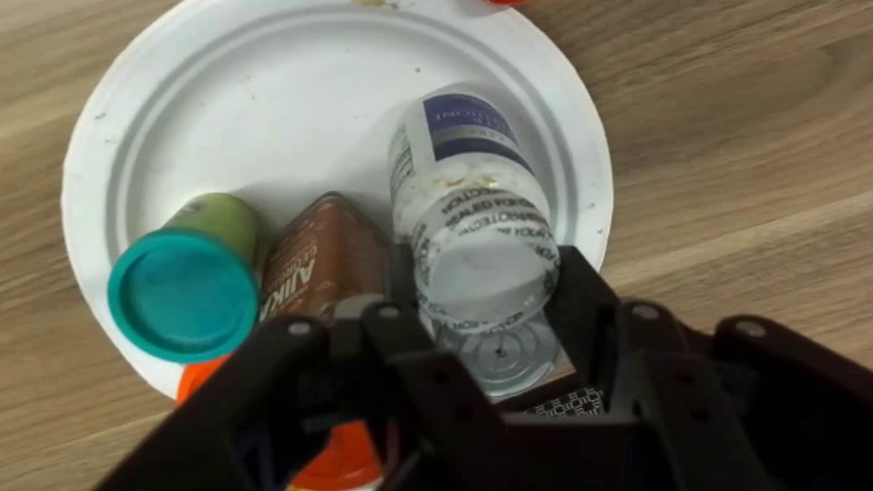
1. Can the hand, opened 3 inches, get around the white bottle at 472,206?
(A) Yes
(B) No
(A)
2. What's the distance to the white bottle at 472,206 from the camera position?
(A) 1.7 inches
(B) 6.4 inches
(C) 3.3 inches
(B)
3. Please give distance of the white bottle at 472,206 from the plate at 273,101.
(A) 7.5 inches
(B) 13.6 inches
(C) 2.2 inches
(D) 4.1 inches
(D)
